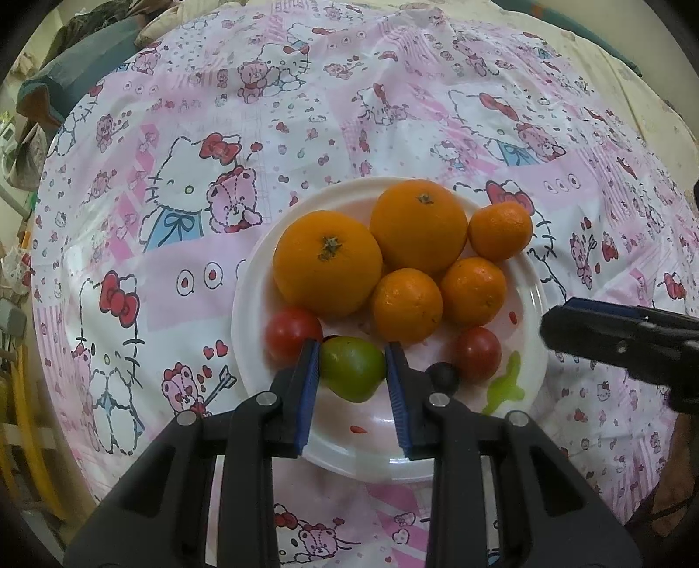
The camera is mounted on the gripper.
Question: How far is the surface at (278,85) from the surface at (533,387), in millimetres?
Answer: 375 mm

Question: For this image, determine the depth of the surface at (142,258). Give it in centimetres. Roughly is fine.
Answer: 16 cm

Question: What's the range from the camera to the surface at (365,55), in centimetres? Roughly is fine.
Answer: 26 cm

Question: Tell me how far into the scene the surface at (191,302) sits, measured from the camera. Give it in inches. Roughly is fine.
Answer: 6 in

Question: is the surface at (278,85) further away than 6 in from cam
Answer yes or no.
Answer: Yes

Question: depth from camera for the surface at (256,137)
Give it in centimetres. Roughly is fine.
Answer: 21 cm

